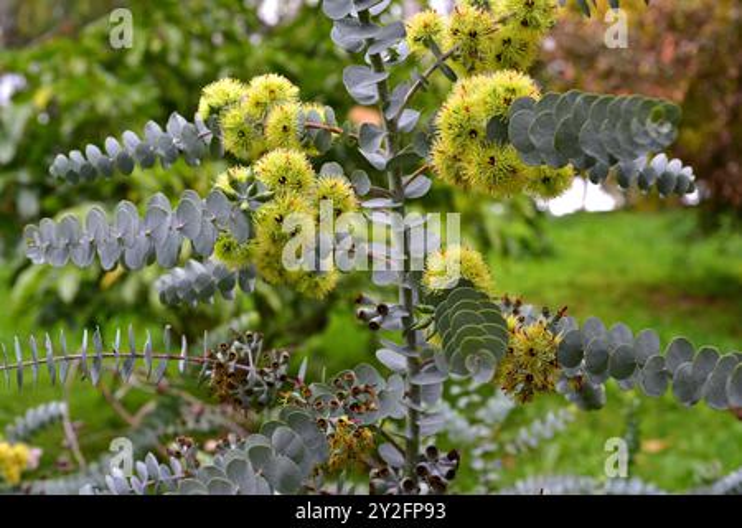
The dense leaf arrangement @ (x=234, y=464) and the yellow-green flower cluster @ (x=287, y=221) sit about 0.26 meters from each other.
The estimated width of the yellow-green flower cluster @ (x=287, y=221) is 0.13 meters.
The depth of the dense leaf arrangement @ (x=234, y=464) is 1.21 meters.
